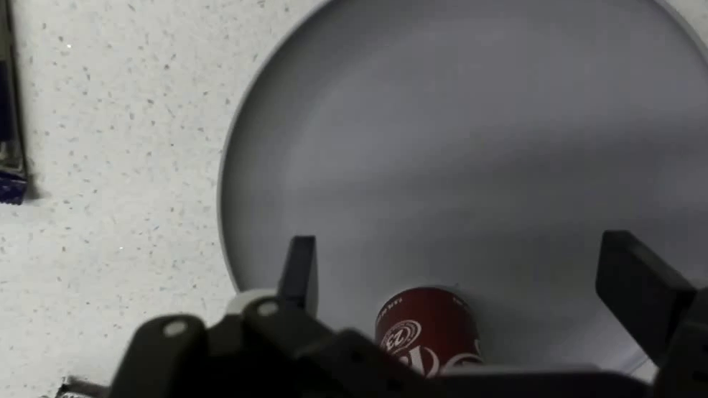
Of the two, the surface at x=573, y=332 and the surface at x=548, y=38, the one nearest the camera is the surface at x=548, y=38.
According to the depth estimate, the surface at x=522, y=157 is two hundred seventy-three millimetres from the camera.
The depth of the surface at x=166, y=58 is two hundred sixty millimetres.
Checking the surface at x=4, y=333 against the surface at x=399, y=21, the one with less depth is the surface at x=399, y=21.
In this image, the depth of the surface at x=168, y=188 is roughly two hundred eighty-two millimetres.
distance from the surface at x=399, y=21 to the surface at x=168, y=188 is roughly one hundred forty-eight millimetres
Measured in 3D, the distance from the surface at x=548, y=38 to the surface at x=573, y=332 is one hundred sixty-eight millimetres.
